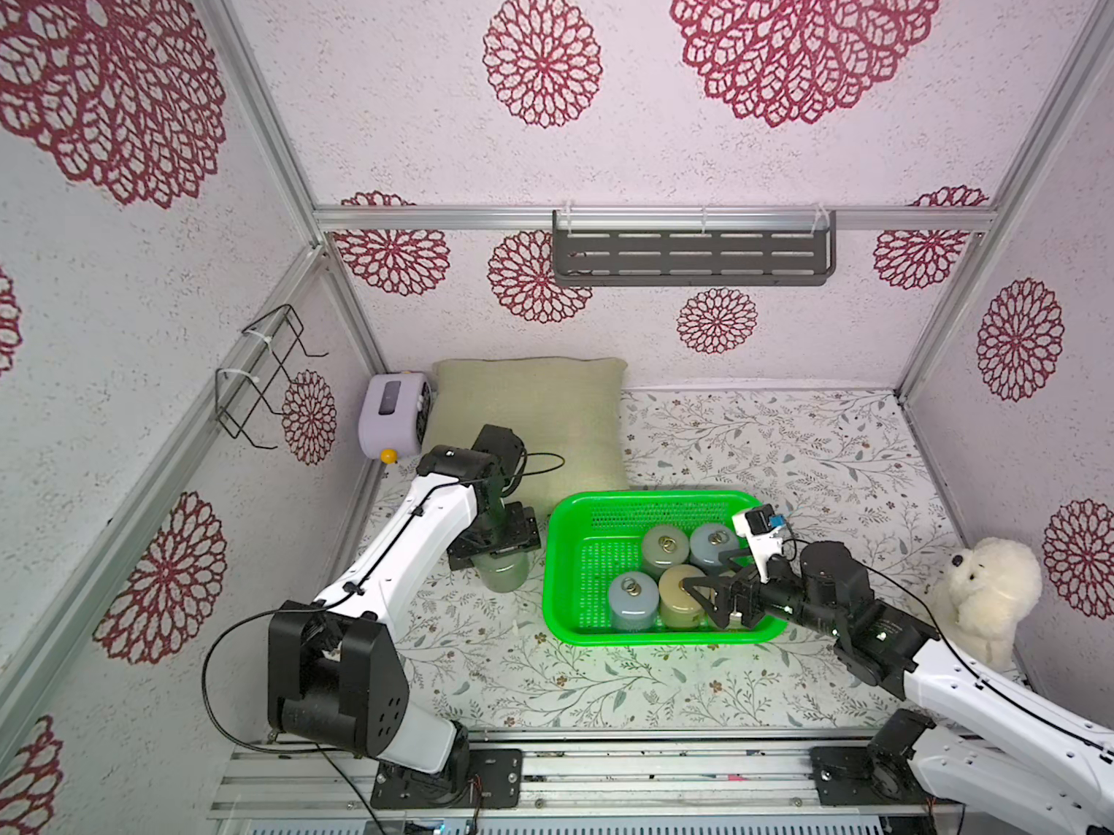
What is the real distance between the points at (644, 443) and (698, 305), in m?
0.31
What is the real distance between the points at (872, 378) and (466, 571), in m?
1.01
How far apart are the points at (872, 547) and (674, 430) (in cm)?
44.6
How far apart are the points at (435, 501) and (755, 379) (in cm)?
91.2
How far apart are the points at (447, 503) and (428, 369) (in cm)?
76.1
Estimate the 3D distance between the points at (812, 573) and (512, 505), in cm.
41.3
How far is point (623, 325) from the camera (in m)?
1.15
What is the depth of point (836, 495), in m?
1.06
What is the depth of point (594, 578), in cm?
95.3
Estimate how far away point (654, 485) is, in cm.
108.2
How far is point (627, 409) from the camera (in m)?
1.22
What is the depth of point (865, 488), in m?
1.08
